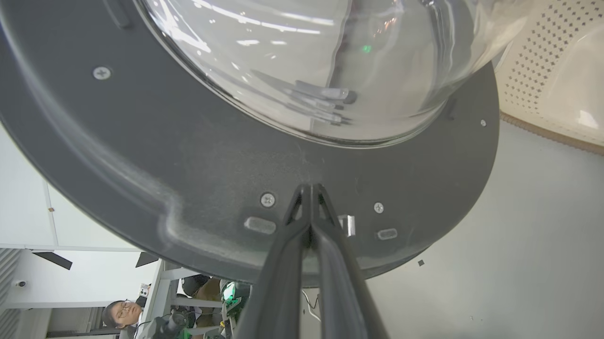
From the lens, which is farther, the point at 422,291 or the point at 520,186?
the point at 422,291

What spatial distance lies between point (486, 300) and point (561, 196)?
231mm

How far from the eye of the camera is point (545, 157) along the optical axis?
0.397 meters

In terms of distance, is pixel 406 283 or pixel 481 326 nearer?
pixel 481 326

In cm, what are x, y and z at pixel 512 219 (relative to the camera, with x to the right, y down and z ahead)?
(40.1, 6.2, 43.1)

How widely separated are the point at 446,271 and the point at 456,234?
0.091 meters

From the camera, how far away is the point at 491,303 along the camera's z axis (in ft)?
1.419

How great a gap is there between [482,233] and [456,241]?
0.211 ft

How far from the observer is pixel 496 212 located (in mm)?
461

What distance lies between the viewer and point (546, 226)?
0.377m

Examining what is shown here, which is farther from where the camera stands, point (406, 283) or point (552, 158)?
point (406, 283)

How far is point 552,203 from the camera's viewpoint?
1.230ft

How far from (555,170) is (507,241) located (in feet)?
0.483

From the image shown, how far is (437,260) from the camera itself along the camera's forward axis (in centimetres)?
57.1

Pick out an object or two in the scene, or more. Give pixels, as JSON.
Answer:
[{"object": "person", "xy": [118, 312]}, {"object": "metal latch", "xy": [347, 224]}]

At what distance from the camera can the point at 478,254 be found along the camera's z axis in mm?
479

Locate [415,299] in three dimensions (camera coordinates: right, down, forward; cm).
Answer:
(29.1, 29.0, 59.3)

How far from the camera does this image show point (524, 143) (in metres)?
0.434
